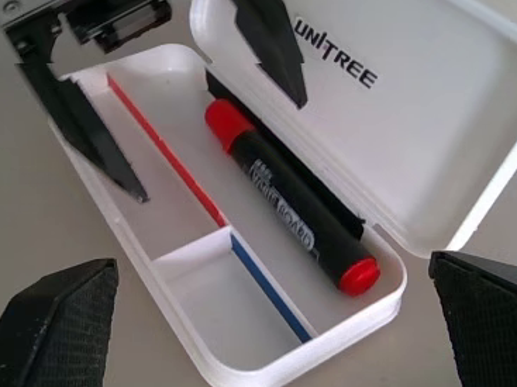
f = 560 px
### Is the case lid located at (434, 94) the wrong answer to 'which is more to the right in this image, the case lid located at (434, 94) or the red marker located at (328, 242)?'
no

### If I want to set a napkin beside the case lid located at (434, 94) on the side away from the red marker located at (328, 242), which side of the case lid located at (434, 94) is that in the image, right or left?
right

